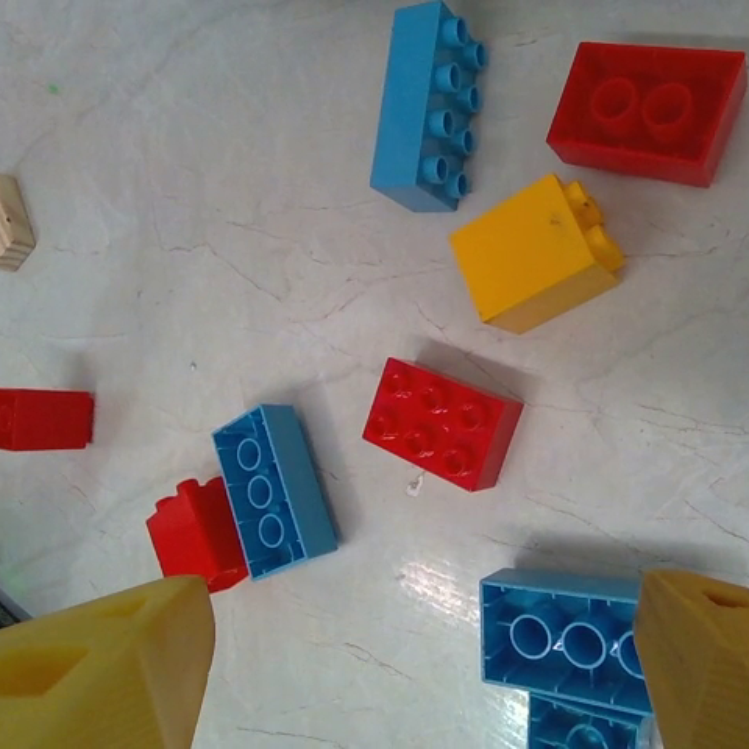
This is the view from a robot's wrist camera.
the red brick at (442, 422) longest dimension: 0.05 m
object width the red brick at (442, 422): 0.03 m
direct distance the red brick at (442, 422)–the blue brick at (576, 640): 0.08 m
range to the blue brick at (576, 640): 0.18 m
